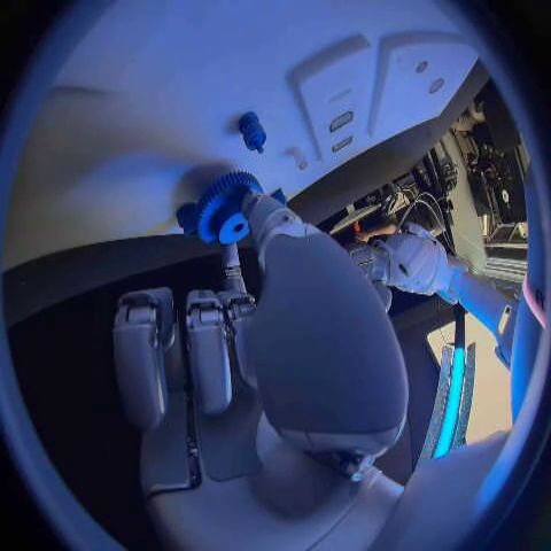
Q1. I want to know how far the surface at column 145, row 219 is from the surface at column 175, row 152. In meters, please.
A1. 0.07

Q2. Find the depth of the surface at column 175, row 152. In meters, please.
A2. 0.07

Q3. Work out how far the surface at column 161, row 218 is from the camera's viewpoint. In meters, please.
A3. 0.12

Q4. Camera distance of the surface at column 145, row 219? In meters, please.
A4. 0.11

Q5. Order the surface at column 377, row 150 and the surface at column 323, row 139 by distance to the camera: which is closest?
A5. surface at column 323, row 139

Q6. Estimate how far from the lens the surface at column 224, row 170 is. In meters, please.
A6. 0.11

